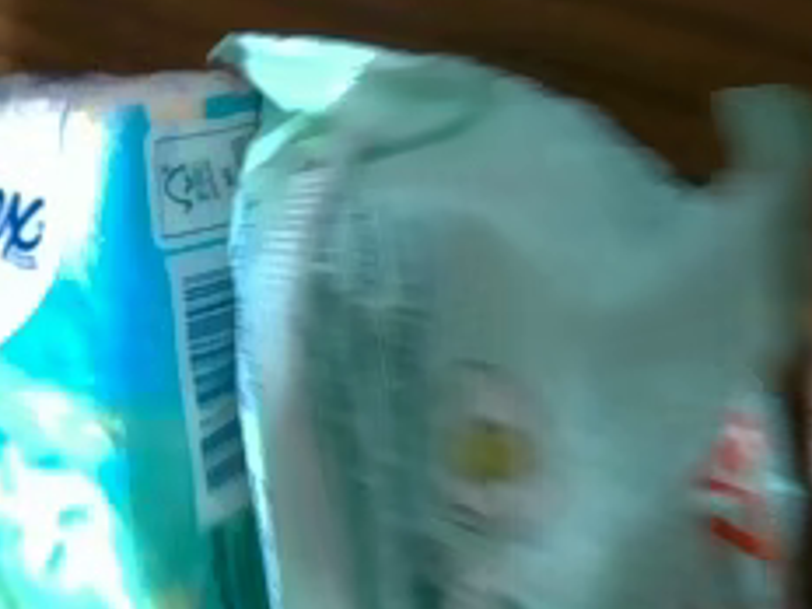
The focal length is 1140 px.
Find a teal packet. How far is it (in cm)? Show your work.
Position in the image: (523, 302)
Edges: (260, 513), (799, 500)
Span in pixels = √((799 - 260)² + (513 - 500)²) = 539 px
Actual span ≈ 5.2 cm
Distance = focal length × actual span / span in pixels = 1140 × 5.2 / 539 = 11.0 cm
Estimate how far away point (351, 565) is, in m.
0.10
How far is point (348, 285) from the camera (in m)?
0.10
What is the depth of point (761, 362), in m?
0.11
